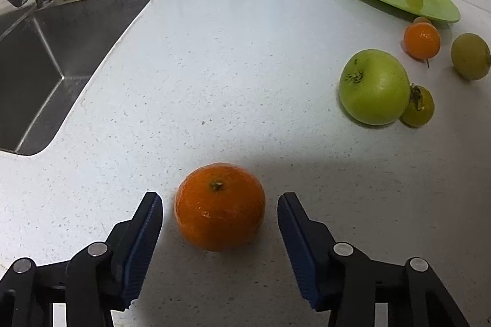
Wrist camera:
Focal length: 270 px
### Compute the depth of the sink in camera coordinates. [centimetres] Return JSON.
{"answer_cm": 40.0}

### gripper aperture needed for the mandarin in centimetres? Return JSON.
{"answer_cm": 3.9}

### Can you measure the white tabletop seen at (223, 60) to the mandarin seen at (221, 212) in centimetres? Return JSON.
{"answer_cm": 14.6}

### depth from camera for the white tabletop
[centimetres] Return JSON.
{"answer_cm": 21.9}

